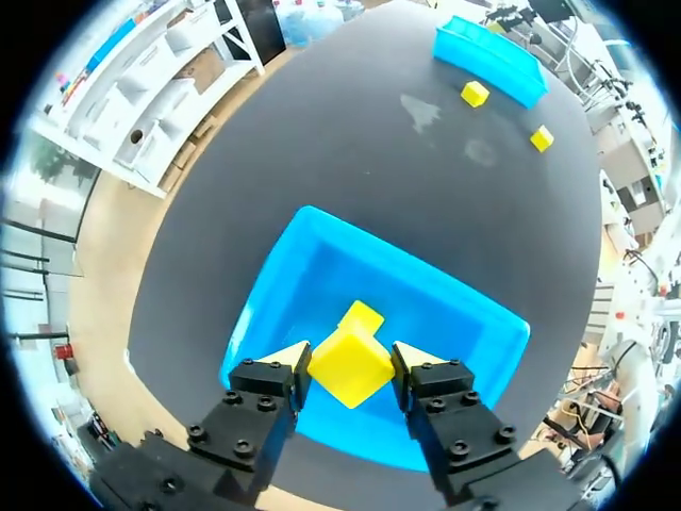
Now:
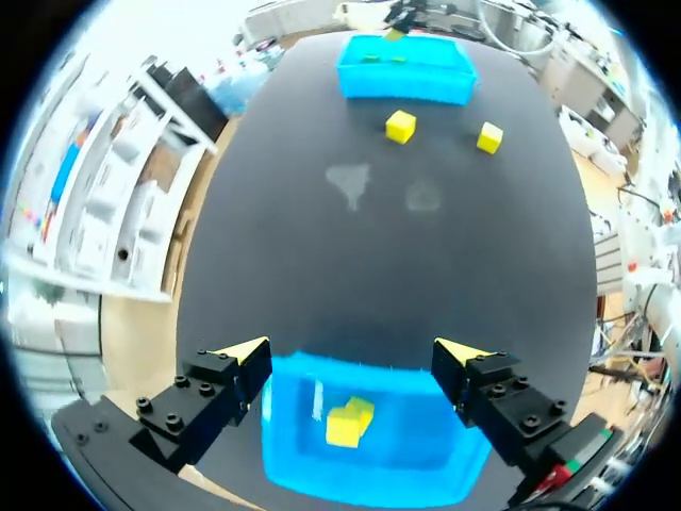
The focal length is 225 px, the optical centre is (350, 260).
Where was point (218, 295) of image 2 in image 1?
[246, 162]
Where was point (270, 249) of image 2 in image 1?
[325, 134]
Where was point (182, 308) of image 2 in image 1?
[195, 170]
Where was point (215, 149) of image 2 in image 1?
[262, 70]
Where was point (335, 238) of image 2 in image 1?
[395, 147]
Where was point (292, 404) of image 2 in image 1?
[288, 295]
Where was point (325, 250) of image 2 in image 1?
[381, 152]
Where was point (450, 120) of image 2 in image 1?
[514, 112]
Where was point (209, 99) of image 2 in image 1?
[275, 24]
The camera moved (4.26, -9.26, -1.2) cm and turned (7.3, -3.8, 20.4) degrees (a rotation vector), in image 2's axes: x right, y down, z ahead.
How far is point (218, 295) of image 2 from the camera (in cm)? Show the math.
In image 1: (246, 162)
Lens distortion: too large to triangulate
Estimated depth ≈ 27.9 cm
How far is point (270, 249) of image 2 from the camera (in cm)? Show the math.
In image 1: (325, 134)
Lens distortion: too large to triangulate
Estimated depth ≈ 28.0 cm
